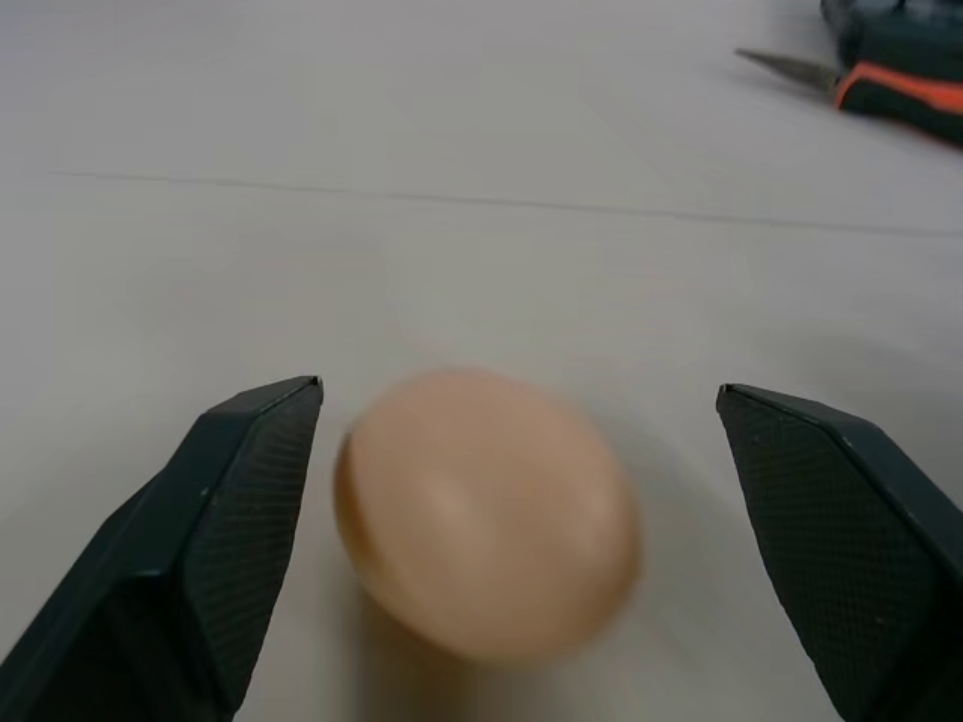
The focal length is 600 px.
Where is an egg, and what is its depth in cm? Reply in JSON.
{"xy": [485, 512], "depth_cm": 8.5}
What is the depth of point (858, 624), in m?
0.066
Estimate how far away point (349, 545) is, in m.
0.088
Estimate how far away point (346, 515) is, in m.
0.090
